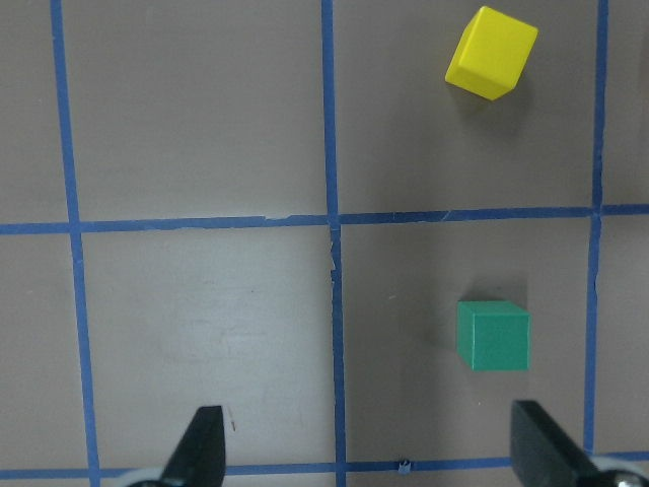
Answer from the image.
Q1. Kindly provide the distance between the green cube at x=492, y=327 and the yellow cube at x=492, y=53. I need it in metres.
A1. 0.221

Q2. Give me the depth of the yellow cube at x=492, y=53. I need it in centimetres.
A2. 36.8

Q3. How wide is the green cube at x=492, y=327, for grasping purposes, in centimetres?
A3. 6.2

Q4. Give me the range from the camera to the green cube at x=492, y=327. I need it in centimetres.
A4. 39.3

